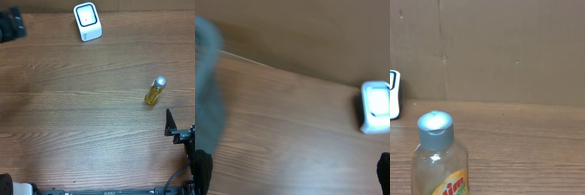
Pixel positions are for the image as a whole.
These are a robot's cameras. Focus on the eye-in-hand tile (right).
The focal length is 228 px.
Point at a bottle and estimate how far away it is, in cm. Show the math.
Position in the image: (442, 182)
Opposite edges: (410, 176), (467, 173)
Size in the image = √((467 - 410)² + (176 - 173)²) = 57 px
Real size ≈ 5.4 cm
Depth = focal length · real size / size in the image = 228 · 5.4 / 57 = 21.6 cm
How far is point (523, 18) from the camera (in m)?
0.536
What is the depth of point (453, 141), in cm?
21.2
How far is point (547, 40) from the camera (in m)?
0.553
